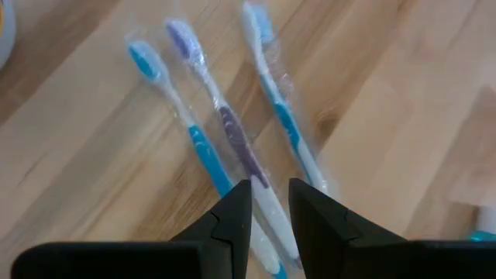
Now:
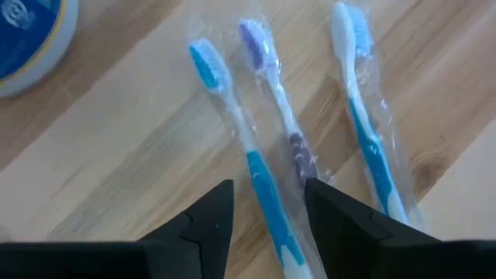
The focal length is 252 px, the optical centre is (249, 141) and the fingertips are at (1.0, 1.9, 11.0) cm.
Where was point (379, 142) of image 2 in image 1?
[288, 108]
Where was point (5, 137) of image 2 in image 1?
out of view
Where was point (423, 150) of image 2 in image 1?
[322, 109]
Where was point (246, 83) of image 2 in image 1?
[179, 72]
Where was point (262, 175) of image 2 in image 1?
[203, 144]
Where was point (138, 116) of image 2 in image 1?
[88, 109]
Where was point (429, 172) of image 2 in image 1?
[326, 126]
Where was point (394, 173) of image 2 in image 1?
[302, 130]
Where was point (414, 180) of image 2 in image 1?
[318, 133]
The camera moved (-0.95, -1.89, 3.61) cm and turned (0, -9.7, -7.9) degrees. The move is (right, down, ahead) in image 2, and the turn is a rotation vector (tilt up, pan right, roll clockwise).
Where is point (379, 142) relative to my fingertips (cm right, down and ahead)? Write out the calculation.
Same point in image 1: (288, 108)
Lens distortion: small
Without the rotation = (288, 108) rotated by (0, 9.7, 7.9) degrees = (338, 116)
Disparity in x = 338 - 379 = -41 px
Pixels from centre = 338 - 249 = 89 px
Depth = (focal length * move right - pixels from centre * move ahead) / disparity = (252 * (-0.95) - 89 * 3.61) / (-41) = (-239.4 - 321.29) / (-41) = -560.69 / (-41) = 13.7 cm
Right of the camera = (x - centre x) * depth / focal length = (379 - 249) * 13.7 / 252 = 7.1 cm
Down from the camera = (y - centre y) * depth / focal length = (142 - 141) * 13.7 / 252 = 0.1 cm
From the fingertips = (right, down, depth) - fingertips = (7.1, 0.1, 13.7) - (1.0, 1.9, 11.0) = (6.1, -1.8, 2.7) cm
Would closing now pinch that exact spot? no
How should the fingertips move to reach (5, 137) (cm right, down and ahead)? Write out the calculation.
Same point in image 1: out of view, so can't triangulate
Estimated depth ~ 13.5 cm
Right of the camera ~ -13.3 cm
Down from the camera ~ -0.2 cm
From the fingertips = (right, down, depth) - fingertips = (-13.3, -0.2, 13.5) - (1.0, 1.9, 11.0) = (-14.3, -2.1, 2.5) cm
Would closing now pinch that exact spot? no
